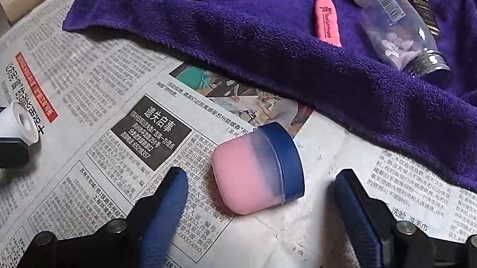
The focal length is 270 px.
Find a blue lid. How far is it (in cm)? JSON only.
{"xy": [279, 138], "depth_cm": 11.4}
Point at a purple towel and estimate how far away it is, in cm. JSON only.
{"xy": [254, 33], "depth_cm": 13.9}
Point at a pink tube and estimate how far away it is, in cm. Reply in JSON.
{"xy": [325, 13], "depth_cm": 18.3}
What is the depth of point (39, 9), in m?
0.244
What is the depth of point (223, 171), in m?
0.109
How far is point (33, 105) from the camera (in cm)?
15.0
